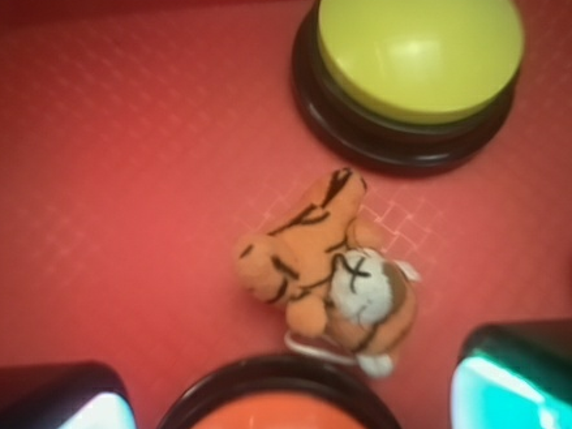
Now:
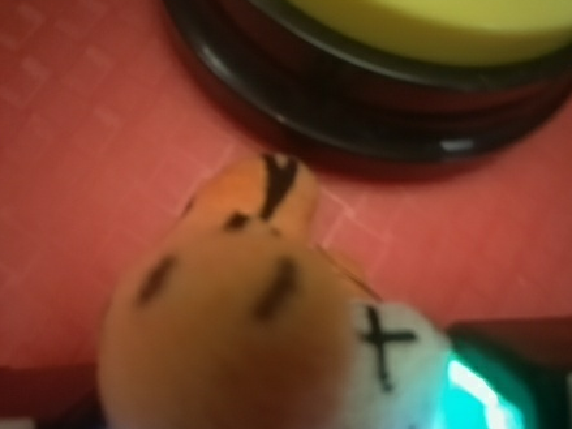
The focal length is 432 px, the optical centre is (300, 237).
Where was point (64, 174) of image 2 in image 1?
[243, 162]
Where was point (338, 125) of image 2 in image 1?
[371, 147]
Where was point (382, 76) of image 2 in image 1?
[390, 126]
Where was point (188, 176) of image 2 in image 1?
[299, 168]
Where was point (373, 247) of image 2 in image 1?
[386, 209]
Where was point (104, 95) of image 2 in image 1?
[264, 128]
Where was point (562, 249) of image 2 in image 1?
[492, 222]
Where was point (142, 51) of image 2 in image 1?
[282, 109]
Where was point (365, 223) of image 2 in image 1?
[383, 198]
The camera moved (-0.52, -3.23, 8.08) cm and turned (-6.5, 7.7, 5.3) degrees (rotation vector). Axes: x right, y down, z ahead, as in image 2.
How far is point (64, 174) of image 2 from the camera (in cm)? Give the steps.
Same point in image 1: (243, 162)
Lens distortion: too large to triangulate
Estimated depth: about 7.4 cm
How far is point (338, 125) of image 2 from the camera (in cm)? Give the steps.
Same point in image 1: (371, 147)
Lens distortion: small
With the camera's turn undone = (371, 147) rotated by (6.5, -7.7, -5.3) degrees = (303, 92)
Parallax in x = 303 - 338 = -35 px
Pixels from centre = 303 - 300 = 3 px
Depth = (focal length * move right - pixels from centre * move ahead) / parallax = (432 * (-0.52) - 3 * 8.08) / (-35) = (-224.64 - 24.24) / (-35) = -248.88 / (-35) = 7.1 cm
